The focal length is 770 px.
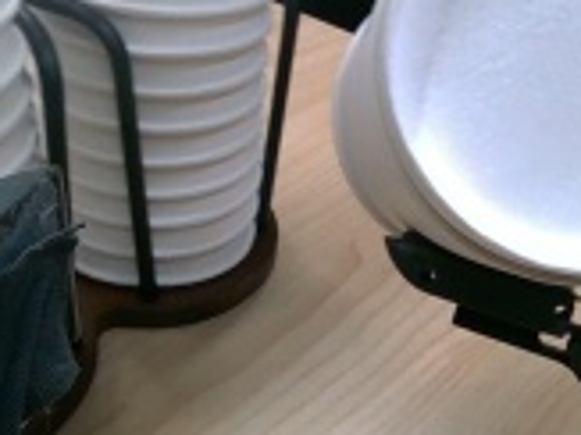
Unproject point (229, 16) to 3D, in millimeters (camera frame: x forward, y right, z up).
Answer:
(256, -20, 67)

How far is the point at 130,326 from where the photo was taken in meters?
0.311

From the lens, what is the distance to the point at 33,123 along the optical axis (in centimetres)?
23.2

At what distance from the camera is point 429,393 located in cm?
29.5

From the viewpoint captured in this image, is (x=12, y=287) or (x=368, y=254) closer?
(x=12, y=287)

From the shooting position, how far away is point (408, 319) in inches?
12.92

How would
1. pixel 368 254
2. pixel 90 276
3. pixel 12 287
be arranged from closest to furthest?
pixel 12 287 < pixel 90 276 < pixel 368 254

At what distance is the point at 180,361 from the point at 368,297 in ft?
0.284

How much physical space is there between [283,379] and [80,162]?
0.110 metres

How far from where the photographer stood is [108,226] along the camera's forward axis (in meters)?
0.296

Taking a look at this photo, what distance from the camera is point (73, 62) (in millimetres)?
258

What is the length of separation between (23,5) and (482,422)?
8.35 inches

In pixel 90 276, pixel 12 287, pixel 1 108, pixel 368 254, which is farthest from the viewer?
pixel 368 254

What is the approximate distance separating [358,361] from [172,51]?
13.9cm

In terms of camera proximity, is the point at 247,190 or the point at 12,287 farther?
the point at 247,190

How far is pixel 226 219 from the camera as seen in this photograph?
31.0 cm

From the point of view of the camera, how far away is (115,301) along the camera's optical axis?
307mm

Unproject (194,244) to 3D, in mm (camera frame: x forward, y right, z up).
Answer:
(306, -37, -10)

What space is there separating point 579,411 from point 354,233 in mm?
131

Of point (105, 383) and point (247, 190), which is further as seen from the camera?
point (247, 190)

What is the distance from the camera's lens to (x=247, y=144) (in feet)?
0.981

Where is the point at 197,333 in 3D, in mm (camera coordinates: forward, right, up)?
(312, -36, -46)
